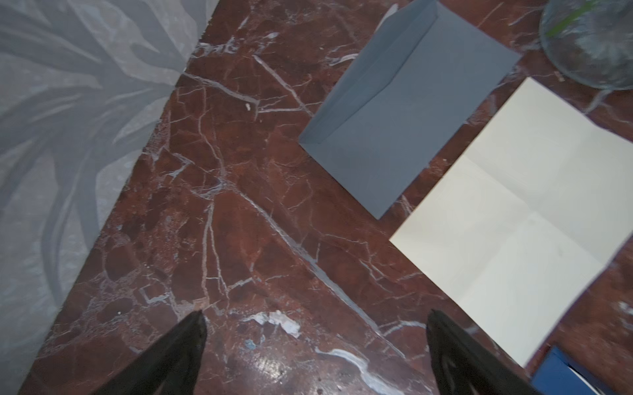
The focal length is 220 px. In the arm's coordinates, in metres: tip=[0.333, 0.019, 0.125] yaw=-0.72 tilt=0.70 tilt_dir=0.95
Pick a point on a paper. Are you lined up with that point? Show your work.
Paper: pixel (519, 226)
Where the gripper would land if lowered straight down: (325, 283)
Error right in the image: about 0.175 m
Error up in the image: about 0.047 m
Image right, in the arm's axes = (cos(yaw), sin(yaw)) = (cos(-0.72), sin(-0.72)) = (0.752, -0.659)
Image up, in the arm's axes = (-sin(yaw), cos(yaw)) = (0.659, 0.752)
Move = error right * image right + error up * image up = 0.175 * (0.752, -0.659) + 0.047 * (0.659, 0.752) = (0.163, -0.080) m
Goal = tip + move = (0.333, 0.019) + (0.163, -0.080) = (0.496, -0.061) m
Distance to move = sqrt(0.163^2 + (-0.080)^2) = 0.182 m
Lined up (within 0.02 m)? 0.182 >= 0.02, so no
